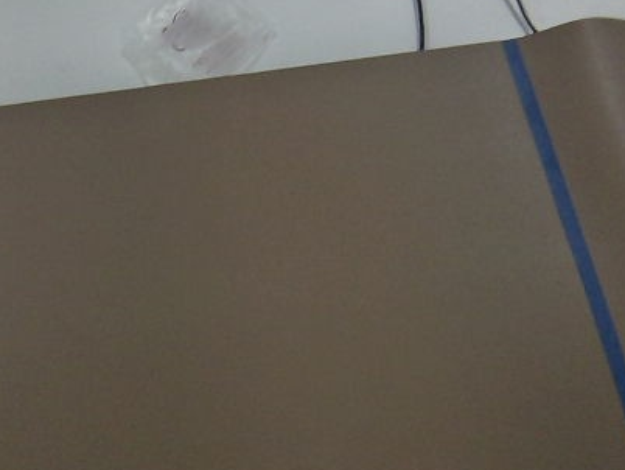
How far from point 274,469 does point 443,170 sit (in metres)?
0.207

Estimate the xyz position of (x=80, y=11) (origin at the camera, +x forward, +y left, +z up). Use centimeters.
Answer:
(61.2, 19.6, 18.8)

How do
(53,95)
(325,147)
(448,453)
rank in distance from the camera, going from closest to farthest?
(448,453), (325,147), (53,95)

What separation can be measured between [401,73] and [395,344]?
0.597ft

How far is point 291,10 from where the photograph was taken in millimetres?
624

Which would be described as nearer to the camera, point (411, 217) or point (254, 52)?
point (411, 217)

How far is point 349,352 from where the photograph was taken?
406 mm

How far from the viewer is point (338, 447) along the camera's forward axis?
0.385 m

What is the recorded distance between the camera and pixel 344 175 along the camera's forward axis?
449 mm

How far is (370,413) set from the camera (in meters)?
0.393

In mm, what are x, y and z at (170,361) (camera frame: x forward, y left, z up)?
(401, 80, -71)

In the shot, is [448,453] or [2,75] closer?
[448,453]

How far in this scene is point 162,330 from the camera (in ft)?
1.337

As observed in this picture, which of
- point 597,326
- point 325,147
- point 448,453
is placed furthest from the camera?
point 325,147

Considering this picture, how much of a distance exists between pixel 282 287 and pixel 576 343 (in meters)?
0.170

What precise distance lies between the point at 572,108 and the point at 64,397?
357 millimetres

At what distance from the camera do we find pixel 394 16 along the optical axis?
2.053ft

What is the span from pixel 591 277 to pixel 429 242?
0.313 feet

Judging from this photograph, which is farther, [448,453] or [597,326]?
[597,326]

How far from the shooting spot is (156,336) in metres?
0.406

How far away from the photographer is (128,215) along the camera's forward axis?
1.426 ft

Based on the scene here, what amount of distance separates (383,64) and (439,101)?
0.045m

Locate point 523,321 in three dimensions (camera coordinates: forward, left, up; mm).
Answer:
(416, -120, -50)
